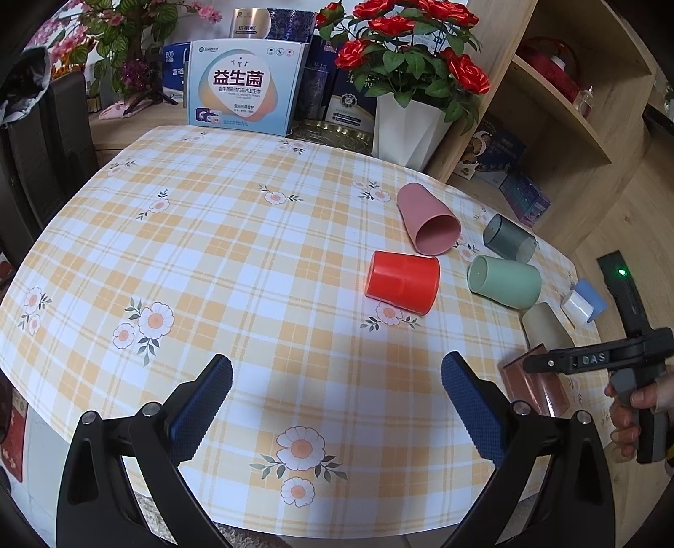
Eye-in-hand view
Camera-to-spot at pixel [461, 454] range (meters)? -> The depth is 0.195m.
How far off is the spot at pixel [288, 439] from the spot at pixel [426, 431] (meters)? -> About 0.128m.
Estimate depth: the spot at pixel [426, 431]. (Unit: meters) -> The camera is 0.206m from the spot at pixel [426, 431].
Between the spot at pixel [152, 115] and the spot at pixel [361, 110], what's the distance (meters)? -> Approximately 0.648m.
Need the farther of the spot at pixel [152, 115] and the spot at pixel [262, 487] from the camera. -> It would be the spot at pixel [152, 115].
